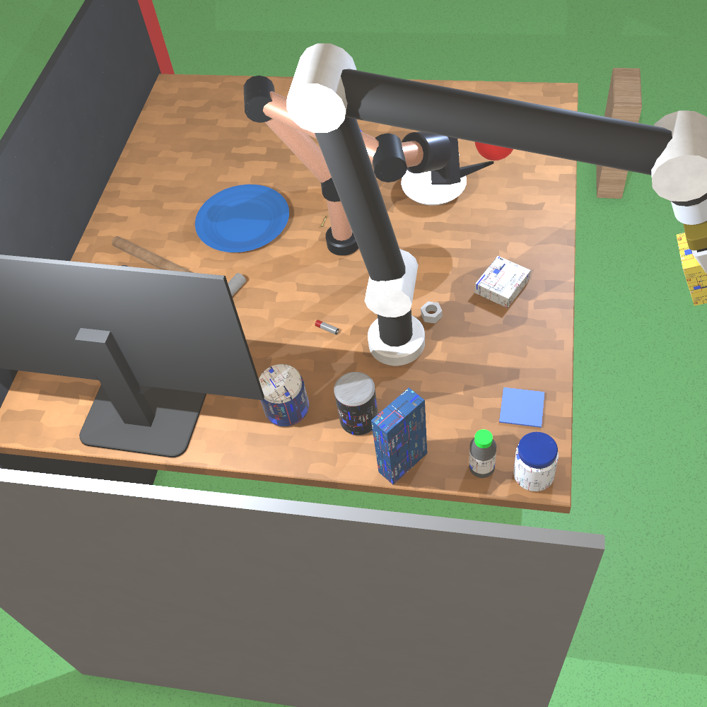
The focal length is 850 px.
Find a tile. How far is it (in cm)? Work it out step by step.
Position in the image: (522, 407)
Edge pixels: (501, 404), (542, 409)
Span in pixels = sqrt((542 - 501)**2 + (409 - 404)**2) = 41 px
Actual span ~ 7.7 cm
Depth = focal length * actual span / span in pixels = 850 * 7.7 / 41 = 159.6 cm
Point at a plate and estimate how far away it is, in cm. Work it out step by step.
Position in the image: (242, 218)
Edge pixels: (196, 218), (288, 218)
Span in pixels = 288 - 196 = 92 px
Actual span ~ 21.5 cm
Depth = focal length * actual span / span in pixels = 850 * 21.5 / 92 = 198.6 cm
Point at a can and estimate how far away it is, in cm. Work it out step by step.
Position in the image: (355, 402)
Edge pixels: (337, 407), (376, 399)
Span in pixels = sqrt((376 - 337)**2 + (407 - 399)**2) = 40 px
Actual span ~ 7.1 cm
Depth = focal length * actual span / span in pixels = 850 * 7.1 / 40 = 150.9 cm
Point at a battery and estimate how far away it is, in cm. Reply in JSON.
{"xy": [326, 326], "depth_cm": 173.1}
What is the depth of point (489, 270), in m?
1.757
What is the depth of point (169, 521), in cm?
125.1
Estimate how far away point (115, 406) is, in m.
1.592
